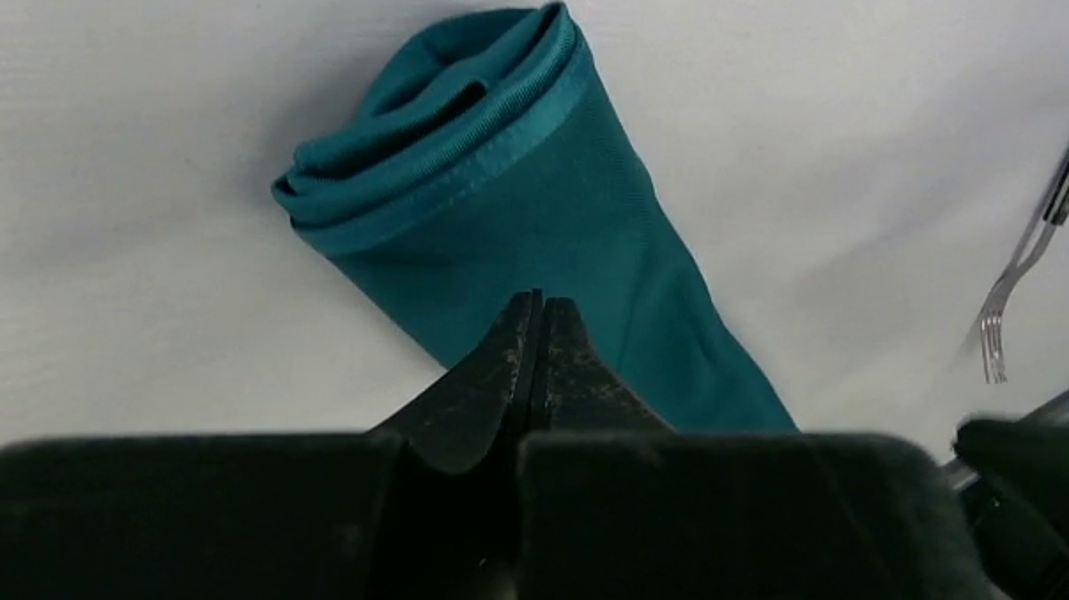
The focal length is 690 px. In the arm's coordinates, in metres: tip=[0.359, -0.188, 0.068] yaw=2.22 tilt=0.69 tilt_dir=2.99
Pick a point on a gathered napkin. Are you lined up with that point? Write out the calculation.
Gathered napkin: at (485, 177)
Where the gripper would land if it went straight down: (477, 245)
Error right in the image ≈ -0.001 m
Error up in the image ≈ 0.021 m
Image right, in the arm's axes = (cos(yaw), sin(yaw)) = (cos(2.22), sin(2.22)) = (-0.605, 0.797)
Image up, in the arm's axes = (-sin(yaw), cos(yaw)) = (-0.797, -0.605)
Move = error right * image right + error up * image up = -0.001 * (-0.605, 0.797) + 0.021 * (-0.797, -0.605) = (-0.016, -0.014) m
Goal = tip + move = (0.359, -0.188) + (-0.016, -0.014) = (0.343, -0.202) m
Length of the move = sqrt((-0.016)^2 + (-0.014)^2) = 0.021 m
Lined up (within 0.02 m)? 0.021 >= 0.02, so no
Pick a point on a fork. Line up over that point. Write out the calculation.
Fork: at (1059, 199)
Where the gripper would land if it went straight down: (477, 245)
Error right in the image ≈ 0.358 m
Error up in the image ≈ -0.068 m (measured parallel to the ground, though from here the point appears above the landing spot)
Image right, in the arm's axes = (cos(yaw), sin(yaw)) = (cos(2.22), sin(2.22)) = (-0.605, 0.797)
Image up, in the arm's axes = (-sin(yaw), cos(yaw)) = (-0.797, -0.605)
Move = error right * image right + error up * image up = 0.358 * (-0.605, 0.797) + (-0.068) * (-0.797, -0.605) = (-0.162, 0.326) m
Goal = tip + move = (0.359, -0.188) + (-0.162, 0.326) = (0.197, 0.138) m
Length of the move = sqrt((-0.162)^2 + 0.326^2) = 0.364 m
Lined up before the move (within 0.02 m)? 0.364 >= 0.02, so no
